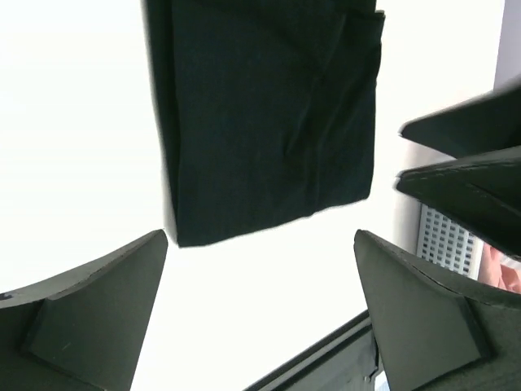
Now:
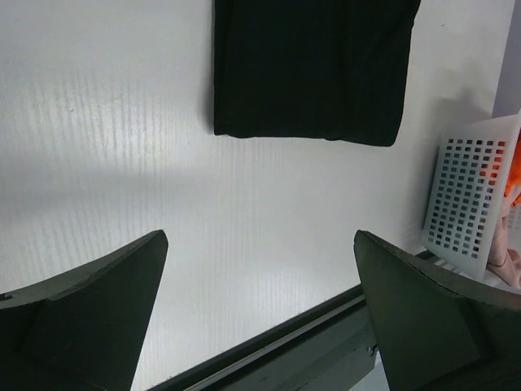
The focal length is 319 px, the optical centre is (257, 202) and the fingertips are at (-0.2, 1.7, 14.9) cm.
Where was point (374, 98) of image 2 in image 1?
[341, 162]
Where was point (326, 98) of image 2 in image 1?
[291, 181]
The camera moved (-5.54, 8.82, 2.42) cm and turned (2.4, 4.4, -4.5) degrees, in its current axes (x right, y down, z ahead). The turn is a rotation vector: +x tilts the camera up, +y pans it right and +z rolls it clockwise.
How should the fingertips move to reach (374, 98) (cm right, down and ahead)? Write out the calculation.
In image 1: (341, 162)
Lens distortion: small
Corrected for the turn = (341, 162) rotated by (-2.4, -4.4, 4.5) degrees = (317, 182)
Parallax in y = 182 - 98 = 84 px
Pixels from centre = 182 - 202 = -20 px
Depth = (focal length * move down - pixels from centre * move ahead) / parallax = (319 * 8.82 - (-20) * 2.42) / 84 = (2813.58 - (-48.4)) / 84 = 2861.98 / 84 = 34.1 cm
Right of the camera: about 12.7 cm
Down from the camera: about -11.3 cm
Offset = (right, down, depth) - fingertips = (12.7, -11.3, 34.1) - (-0.2, 1.7, 14.9) = (12.9, -13.0, 19.2) cm
Between the fingers? no
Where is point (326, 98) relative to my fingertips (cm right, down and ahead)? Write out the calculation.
In image 1: (291, 181)
Lens distortion: small
Corrected for the turn = (291, 181) rotated by (-2.4, -4.4, 4.5) degrees = (267, 196)
Parallax in y = 196 - 98 = 98 px
Pixels from centre = 196 - 202 = -6 px
Depth = (focal length * move down - pixels from centre * move ahead) / parallax = (319 * 8.82 - (-6) * 2.42) / 98 = (2813.58 - (-14.52)) / 98 = 2828.1 / 98 = 28.9 cm
Right of the camera: about 6.4 cm
Down from the camera: about -9.5 cm
Offset = (right, down, depth) - fingertips = (6.4, -9.5, 28.9) - (-0.2, 1.7, 14.9) = (6.6, -11.2, 14.0) cm
Between the fingers? no
